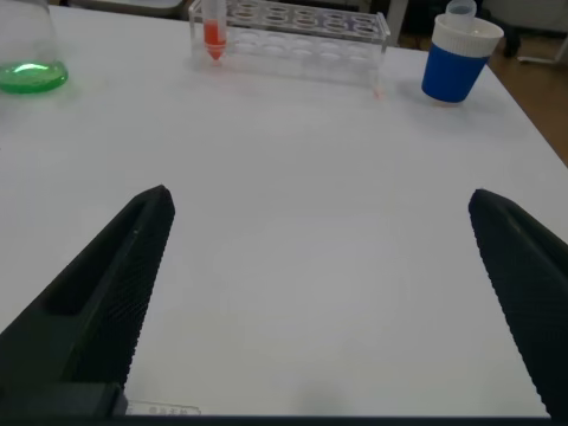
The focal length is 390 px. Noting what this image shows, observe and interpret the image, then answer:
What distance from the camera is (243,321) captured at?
9.89 inches

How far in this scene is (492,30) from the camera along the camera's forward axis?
448mm

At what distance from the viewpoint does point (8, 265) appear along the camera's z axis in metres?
0.266

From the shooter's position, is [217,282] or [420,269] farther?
[420,269]

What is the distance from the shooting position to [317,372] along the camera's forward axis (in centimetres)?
23.1

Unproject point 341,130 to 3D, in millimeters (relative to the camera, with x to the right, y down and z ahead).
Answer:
(64, -91, 426)

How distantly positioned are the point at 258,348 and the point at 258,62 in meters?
0.412

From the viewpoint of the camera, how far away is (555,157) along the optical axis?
42.6 centimetres

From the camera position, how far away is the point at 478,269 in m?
0.300

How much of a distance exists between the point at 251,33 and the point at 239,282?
35.9 cm

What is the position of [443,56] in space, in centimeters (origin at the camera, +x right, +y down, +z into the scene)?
(18.8, -18.5, 44.8)

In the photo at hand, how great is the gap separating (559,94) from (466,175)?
2570 mm

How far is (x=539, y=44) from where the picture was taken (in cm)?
299.7

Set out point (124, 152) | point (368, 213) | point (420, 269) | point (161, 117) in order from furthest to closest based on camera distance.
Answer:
1. point (161, 117)
2. point (124, 152)
3. point (368, 213)
4. point (420, 269)

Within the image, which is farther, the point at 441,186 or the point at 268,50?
the point at 268,50

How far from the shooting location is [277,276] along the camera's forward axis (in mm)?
279

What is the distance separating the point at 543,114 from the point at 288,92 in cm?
222.7

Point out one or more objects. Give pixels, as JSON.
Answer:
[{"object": "beaker", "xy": [26, 47]}]
